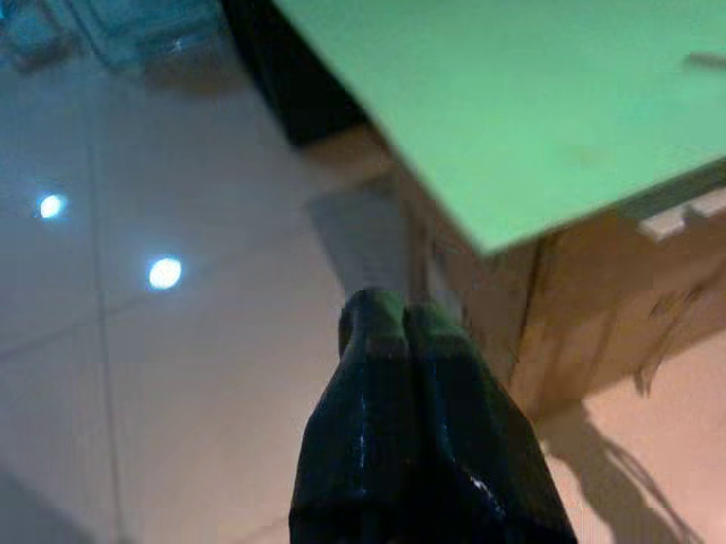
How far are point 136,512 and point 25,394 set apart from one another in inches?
13.69

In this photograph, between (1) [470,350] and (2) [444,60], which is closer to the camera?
(1) [470,350]

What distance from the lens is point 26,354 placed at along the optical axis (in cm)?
93.1

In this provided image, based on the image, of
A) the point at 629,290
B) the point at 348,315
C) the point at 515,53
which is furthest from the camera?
the point at 629,290

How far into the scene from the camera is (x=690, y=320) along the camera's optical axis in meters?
0.657

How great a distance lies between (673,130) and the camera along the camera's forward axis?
10.60 inches

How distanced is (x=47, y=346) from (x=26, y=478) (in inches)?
10.24

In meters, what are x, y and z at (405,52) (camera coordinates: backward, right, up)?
(-0.372, 0.031, 0.179)

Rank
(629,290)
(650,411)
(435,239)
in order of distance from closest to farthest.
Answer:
(629,290) → (435,239) → (650,411)

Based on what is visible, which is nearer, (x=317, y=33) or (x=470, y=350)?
(x=470, y=350)

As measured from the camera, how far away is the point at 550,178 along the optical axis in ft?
0.850

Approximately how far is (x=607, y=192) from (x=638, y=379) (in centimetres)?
65.7

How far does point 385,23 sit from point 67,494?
0.867 m

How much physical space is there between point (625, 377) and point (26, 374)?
1109mm

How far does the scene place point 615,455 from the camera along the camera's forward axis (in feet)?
2.354

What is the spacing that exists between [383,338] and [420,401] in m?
0.012

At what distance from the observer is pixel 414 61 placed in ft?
1.185

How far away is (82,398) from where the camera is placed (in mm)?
859

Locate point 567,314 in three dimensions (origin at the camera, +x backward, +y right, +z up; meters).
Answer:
(-0.474, 0.206, -0.042)

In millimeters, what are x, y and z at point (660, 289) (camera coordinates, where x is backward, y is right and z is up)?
(-519, 332, -18)

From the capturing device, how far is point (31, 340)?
3.116ft

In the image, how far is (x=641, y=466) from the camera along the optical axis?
704 mm

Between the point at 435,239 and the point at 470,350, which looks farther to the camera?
the point at 435,239
